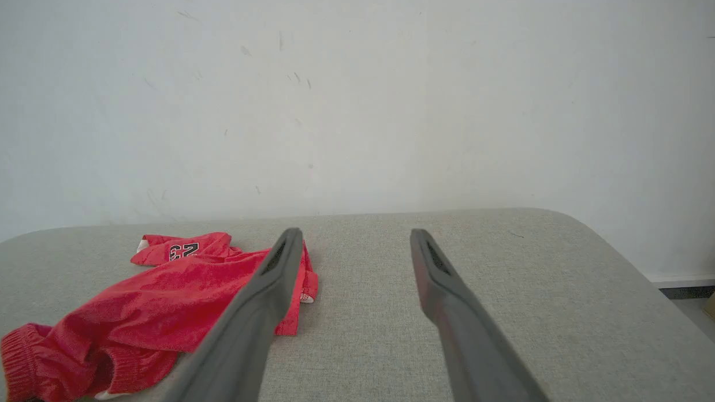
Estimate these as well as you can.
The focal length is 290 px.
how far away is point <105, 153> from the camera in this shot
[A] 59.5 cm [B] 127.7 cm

[A] 59.5 cm

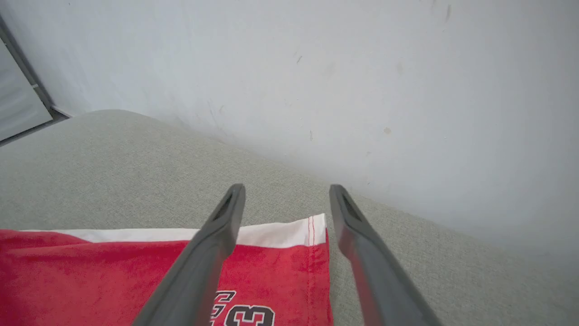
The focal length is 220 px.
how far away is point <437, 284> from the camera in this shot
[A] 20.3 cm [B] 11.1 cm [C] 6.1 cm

[A] 20.3 cm

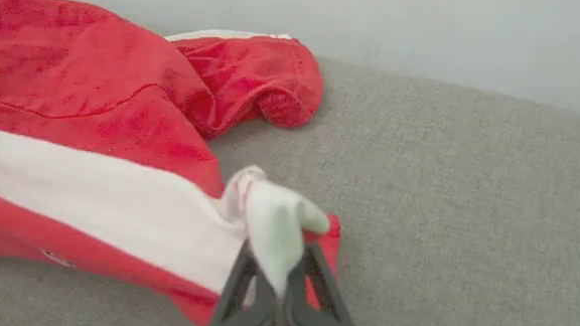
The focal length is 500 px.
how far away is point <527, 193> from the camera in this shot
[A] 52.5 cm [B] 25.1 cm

[B] 25.1 cm

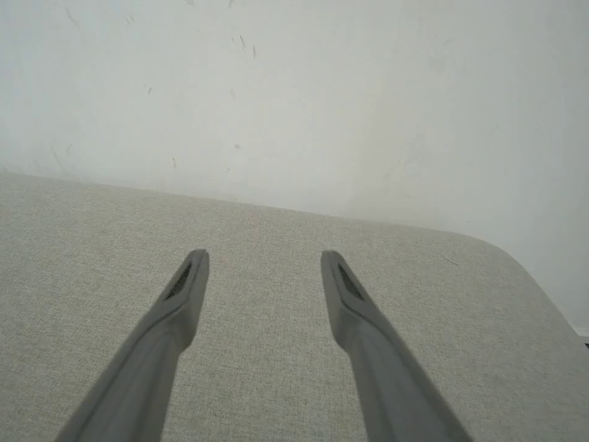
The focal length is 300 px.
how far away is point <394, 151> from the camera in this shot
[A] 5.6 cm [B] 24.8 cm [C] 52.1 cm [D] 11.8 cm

[C] 52.1 cm

